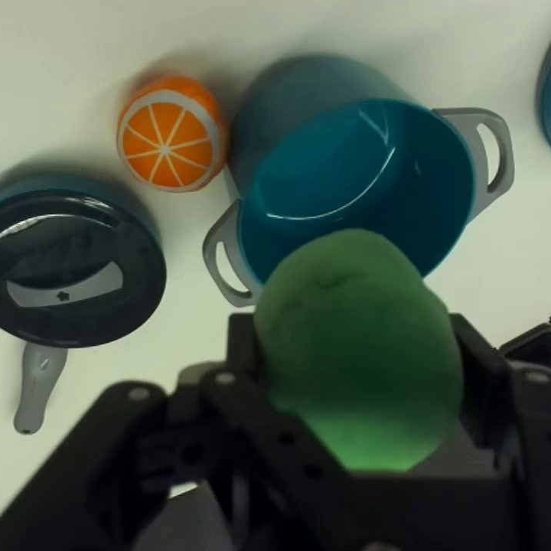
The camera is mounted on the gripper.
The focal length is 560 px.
Suppose you trimmed away the left half of the picture. Would most of the orange-slice toy at (169,138) remain? No
Is the orange-slice toy at (169,138)'s pixel column index in the image higher than the pear plush toy at (357,343)'s? No
Assuming the pear plush toy at (357,343) and the orange-slice toy at (169,138) were identical in real size, which would cover more pixels, the pear plush toy at (357,343) or the orange-slice toy at (169,138)? The pear plush toy
